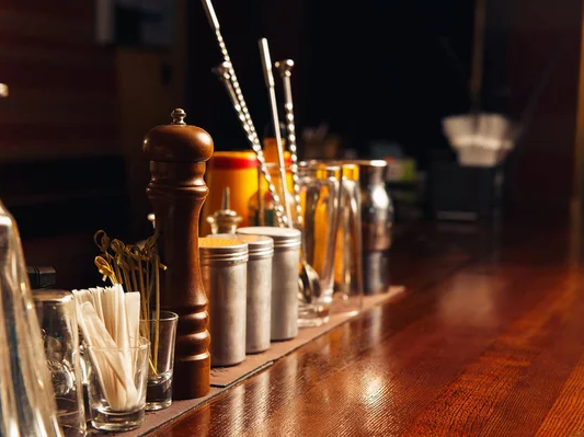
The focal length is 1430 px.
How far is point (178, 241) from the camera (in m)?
1.084
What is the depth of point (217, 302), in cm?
114.6
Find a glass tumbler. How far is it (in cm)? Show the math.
Location: (319, 233)
Opposite edges: (317, 323), (321, 163)
Apparent size = sqrt((321 - 317)**2 + (323 - 163)**2) = 160 px
Physical size ~ 15.3 cm
Depth = focal length * physical size / apparent size = 1430 * 15.3 / 160 = 136.7 cm
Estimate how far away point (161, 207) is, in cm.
108.6
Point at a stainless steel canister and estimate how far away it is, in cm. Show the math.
Location: (226, 297)
Opposite edges: (221, 239), (230, 365)
Apparent size = sqrt((230 - 221)**2 + (365 - 239)**2) = 126 px
Physical size ~ 10.2 cm
Depth = focal length * physical size / apparent size = 1430 * 10.2 / 126 = 115.8 cm
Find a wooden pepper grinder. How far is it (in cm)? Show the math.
Location: (181, 242)
Opposite edges: (174, 111), (192, 398)
Apparent size = sqrt((192 - 174)**2 + (398 - 111)**2) = 288 px
Physical size ~ 21.8 cm
Depth = focal length * physical size / apparent size = 1430 * 21.8 / 288 = 108.2 cm
